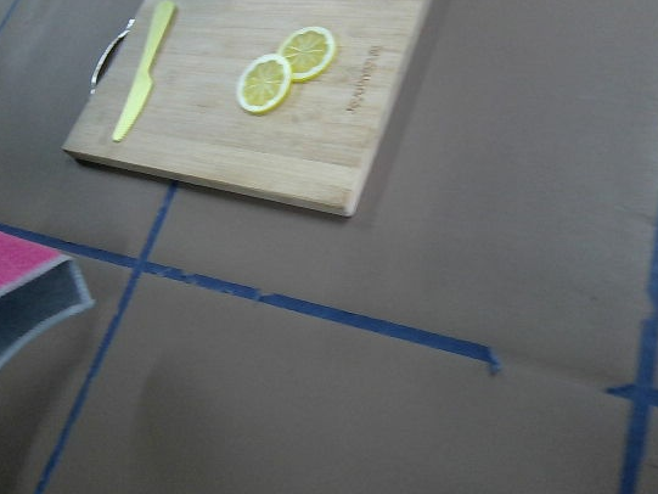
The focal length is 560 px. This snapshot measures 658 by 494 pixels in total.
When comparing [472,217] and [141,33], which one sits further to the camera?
[141,33]

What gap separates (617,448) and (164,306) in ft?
1.122

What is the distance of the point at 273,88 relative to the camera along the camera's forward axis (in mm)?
495

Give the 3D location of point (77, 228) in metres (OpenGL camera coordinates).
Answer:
(-0.244, 0.018, -0.543)

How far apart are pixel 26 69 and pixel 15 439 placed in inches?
17.59

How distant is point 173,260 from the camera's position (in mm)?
487

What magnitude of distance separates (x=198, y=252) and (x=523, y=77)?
0.300m

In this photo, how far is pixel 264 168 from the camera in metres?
0.472

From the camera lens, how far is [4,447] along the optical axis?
47.3 cm

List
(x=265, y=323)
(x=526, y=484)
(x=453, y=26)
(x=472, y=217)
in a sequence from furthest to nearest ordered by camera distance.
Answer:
(x=453, y=26) > (x=265, y=323) > (x=472, y=217) > (x=526, y=484)

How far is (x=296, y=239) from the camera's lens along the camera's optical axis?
0.453 meters

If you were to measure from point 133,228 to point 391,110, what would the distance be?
0.843 ft

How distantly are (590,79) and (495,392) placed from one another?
241 mm

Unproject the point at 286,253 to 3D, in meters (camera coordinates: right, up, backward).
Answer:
(-0.034, -0.005, -0.450)

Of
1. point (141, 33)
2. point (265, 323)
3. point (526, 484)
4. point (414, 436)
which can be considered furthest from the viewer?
point (141, 33)

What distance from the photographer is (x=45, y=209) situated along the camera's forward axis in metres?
0.569

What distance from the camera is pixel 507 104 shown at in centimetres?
43.2

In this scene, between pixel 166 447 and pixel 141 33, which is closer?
pixel 166 447

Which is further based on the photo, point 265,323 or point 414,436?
point 265,323

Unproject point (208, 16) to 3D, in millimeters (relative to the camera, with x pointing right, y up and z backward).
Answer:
(-125, 239, -574)

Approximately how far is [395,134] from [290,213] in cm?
10.8

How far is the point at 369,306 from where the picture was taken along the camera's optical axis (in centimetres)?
40.9

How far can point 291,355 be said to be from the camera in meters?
0.416
